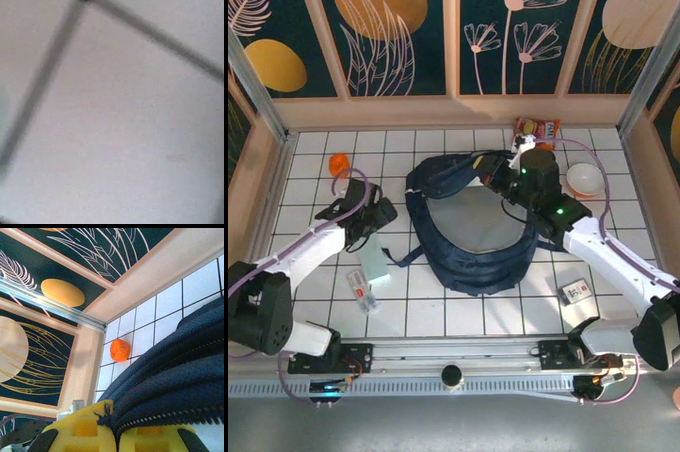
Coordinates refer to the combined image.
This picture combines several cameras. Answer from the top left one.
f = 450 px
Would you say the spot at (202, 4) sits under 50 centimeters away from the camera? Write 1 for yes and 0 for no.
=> 1
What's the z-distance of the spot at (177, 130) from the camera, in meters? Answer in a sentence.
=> In camera coordinates, the spot at (177, 130) has a depth of 0.202 meters.
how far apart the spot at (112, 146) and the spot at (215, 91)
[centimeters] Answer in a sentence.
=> The Euclidean distance from the spot at (112, 146) to the spot at (215, 91) measures 5.7 centimeters.
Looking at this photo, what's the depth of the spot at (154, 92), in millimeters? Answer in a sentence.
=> Measured from the camera, the spot at (154, 92) is 199 millimeters away.
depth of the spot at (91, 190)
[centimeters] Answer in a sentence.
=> The depth of the spot at (91, 190) is 18.3 centimeters.
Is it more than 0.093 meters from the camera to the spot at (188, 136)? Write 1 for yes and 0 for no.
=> 1
